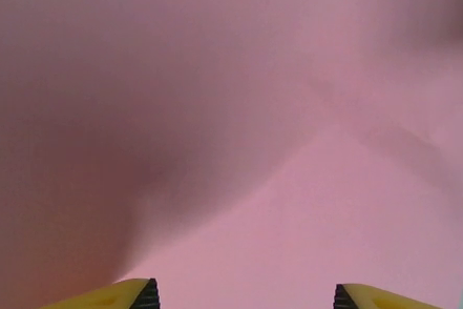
Are the gripper fingertips closer than 3.3 centimetres to the pink sheet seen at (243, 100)? Nope
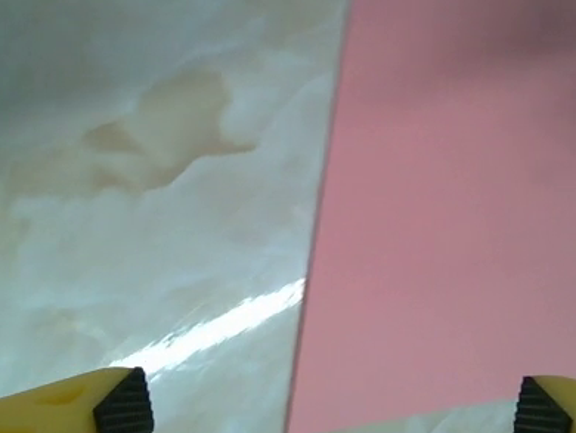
Are the gripper fingertips closer than 8.9 centimetres to the pink paper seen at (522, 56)? Nope
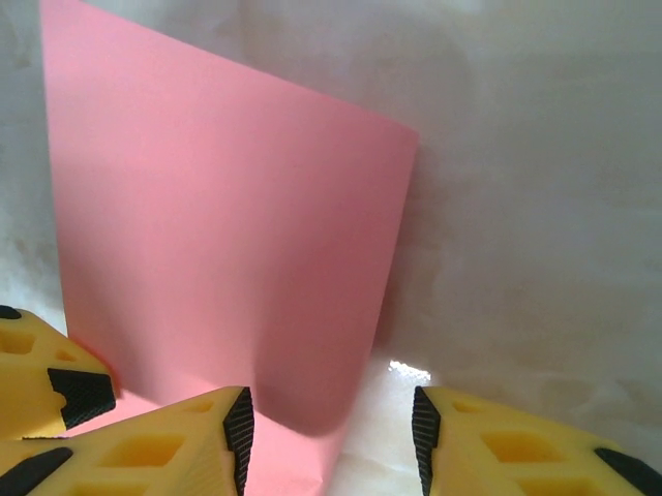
Are the gripper fingertips closer than 2 centimetres to the pink paper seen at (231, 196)? Nope
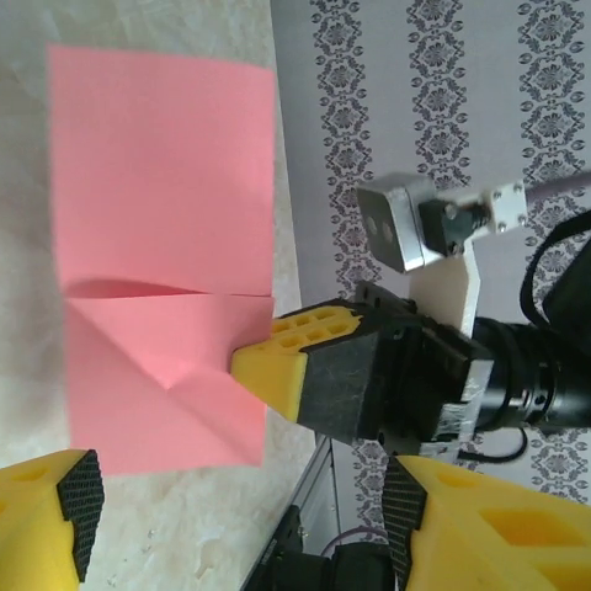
Are the gripper fingertips closer than 9 centimetres to the paper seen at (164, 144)? Nope
